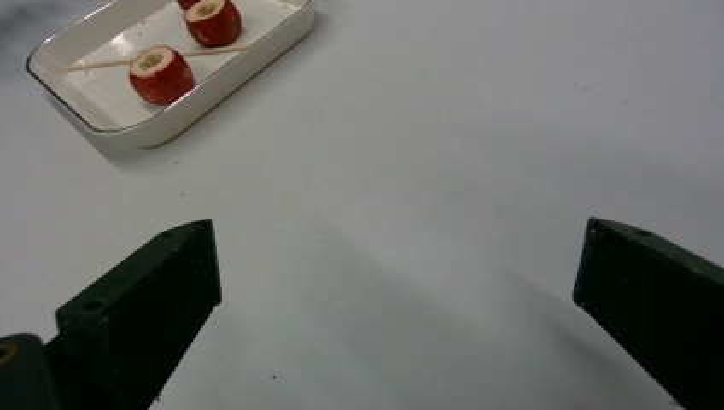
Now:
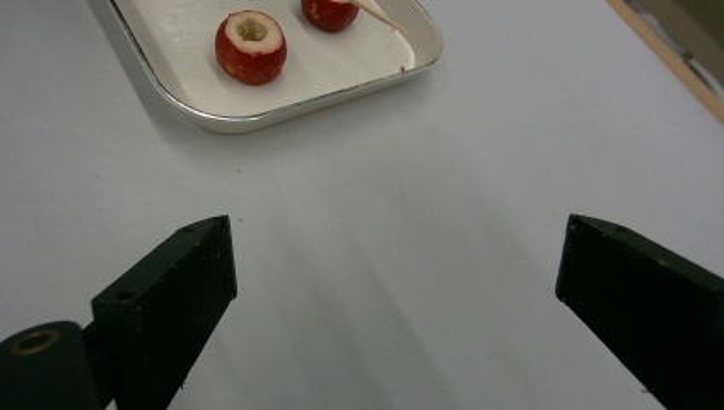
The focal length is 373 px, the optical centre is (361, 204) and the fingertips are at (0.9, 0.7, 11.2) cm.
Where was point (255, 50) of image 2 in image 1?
[154, 71]
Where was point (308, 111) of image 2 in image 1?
[223, 96]
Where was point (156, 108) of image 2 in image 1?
[105, 148]
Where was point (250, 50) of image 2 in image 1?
[150, 73]
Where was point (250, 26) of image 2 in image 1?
[150, 60]
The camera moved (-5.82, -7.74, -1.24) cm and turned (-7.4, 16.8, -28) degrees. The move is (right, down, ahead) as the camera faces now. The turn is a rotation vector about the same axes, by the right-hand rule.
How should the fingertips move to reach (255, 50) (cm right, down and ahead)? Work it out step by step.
In image 1: (154, 71)
Lens distortion: small
Without the rotation = (154, 71) rotated by (7.4, -16.8, 28) degrees = (95, -164)
Parallax in y = -164 − 50 = -214 px
Pixels from centre = -164 − 204 = -368 px
Depth = (focal length × move down − pixels from centre × move ahead) ÷ parallax = (373 × (-7.74) − (-368) × (-1.24)) ÷ (-214) = (-2887.02 − 456.32) ÷ (-214) = -3343.34 ÷ (-214) = 15.6 cm
Right of the camera = (x − centre x) × depth ÷ focal length = (255 − 361) × 15.6 ÷ 373 = -4.4 cm
Down from the camera = (y − centre y) × depth ÷ focal length = (50 − 204) × 15.6 ÷ 373 = -6.4 cm
Offset = (right, down, depth) − fingertips = (-4.4, -6.4, 15.6) − (0.9, 0.7, 11.2) = (-5.3, -7.1, 4.4) cm
If I closed now, would that point be between the fingertips? no
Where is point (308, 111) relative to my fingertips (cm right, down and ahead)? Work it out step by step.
In image 1: (223, 96)
Lens distortion: small
Without the rotation = (223, 96) rotated by (7.4, -16.8, 28) degrees = (171, -73)
Parallax in y = -73 − 111 = -184 px
Pixels from centre = -73 − 204 = -277 px
Depth = (focal length × move down − pixels from centre × move ahead) ÷ parallax = (373 × (-7.74) − (-277) × (-1.24)) ÷ (-184) = (-2887.02 − 343.48) ÷ (-184) = -3230.5 ÷ (-184) = 17.6 cm
Right of the camera = (x − centre x) × depth ÷ focal length = (308 − 361) × 17.6 ÷ 373 = -2.5 cm
Down from the camera = (y − centre y) × depth ÷ focal length = (111 − 204) × 17.6 ÷ 373 = -4.4 cm
Offset = (right, down, depth) − fingertips = (-2.5, -4.4, 17.6) − (0.9, 0.7, 11.2) = (-3.4, -5.1, 6.4) cm
If I closed now, would that point be between the fingertips? no
